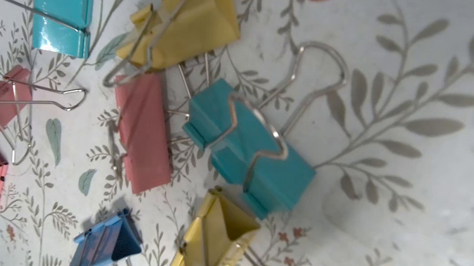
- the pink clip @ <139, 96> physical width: 2.1 cm
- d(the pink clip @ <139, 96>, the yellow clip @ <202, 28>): 4.1 cm
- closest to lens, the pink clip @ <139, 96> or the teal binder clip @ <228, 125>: the teal binder clip
